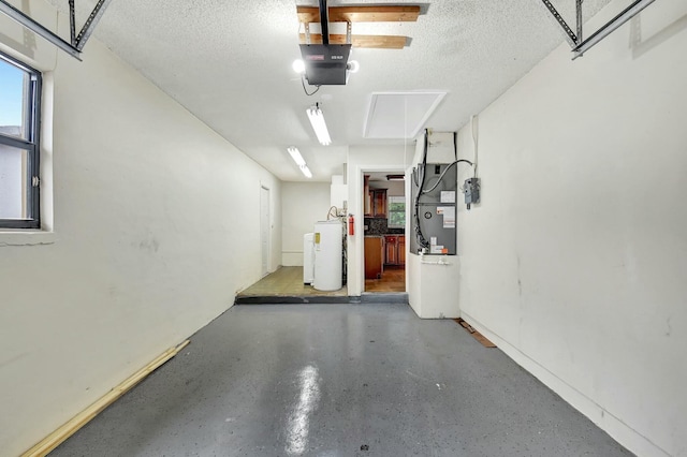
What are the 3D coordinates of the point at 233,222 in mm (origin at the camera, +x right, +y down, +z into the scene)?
(-1765, -95, 3947)

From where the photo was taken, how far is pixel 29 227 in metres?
1.40

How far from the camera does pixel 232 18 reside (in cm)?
156

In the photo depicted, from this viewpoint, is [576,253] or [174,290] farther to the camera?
[174,290]

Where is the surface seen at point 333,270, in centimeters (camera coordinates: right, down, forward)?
(-18, 75, 438)

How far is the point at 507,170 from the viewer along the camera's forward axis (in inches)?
93.4

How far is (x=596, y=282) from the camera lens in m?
1.51

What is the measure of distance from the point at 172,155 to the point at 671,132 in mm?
3582

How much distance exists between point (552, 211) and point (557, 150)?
44cm

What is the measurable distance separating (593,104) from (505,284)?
1.57m

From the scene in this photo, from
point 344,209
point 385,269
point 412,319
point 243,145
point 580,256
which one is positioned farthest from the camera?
point 385,269

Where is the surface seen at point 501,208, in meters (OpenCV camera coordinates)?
(1.58, -0.20, 2.45)

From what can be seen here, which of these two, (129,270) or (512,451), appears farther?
(129,270)

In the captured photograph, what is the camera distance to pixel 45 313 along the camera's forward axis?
139cm

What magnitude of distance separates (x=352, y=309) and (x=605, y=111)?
3.28 metres

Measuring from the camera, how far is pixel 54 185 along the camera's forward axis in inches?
57.9

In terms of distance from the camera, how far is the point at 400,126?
3.27m

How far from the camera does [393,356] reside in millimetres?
2350

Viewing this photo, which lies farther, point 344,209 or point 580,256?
point 344,209

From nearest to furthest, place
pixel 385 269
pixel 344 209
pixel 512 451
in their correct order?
pixel 512 451 < pixel 344 209 < pixel 385 269

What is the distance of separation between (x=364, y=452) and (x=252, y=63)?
9.05ft

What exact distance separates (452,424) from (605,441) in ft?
2.68

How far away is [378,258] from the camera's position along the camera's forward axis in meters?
5.21
